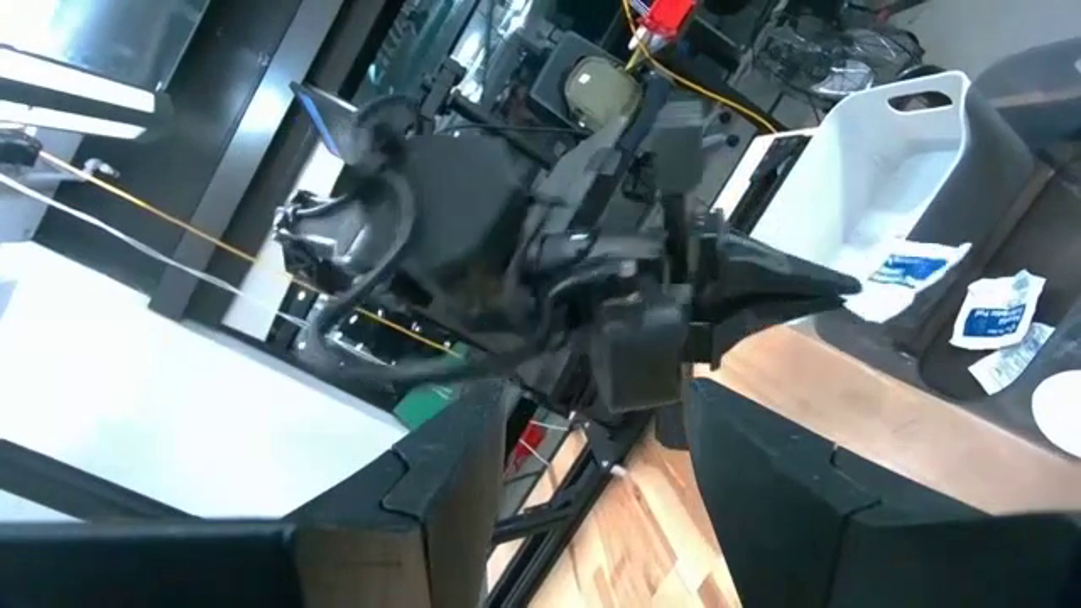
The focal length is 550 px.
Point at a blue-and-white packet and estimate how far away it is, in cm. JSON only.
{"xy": [992, 323], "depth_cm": 32.2}
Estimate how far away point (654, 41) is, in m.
2.180
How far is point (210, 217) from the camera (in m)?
3.001
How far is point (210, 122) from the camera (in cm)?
291.9
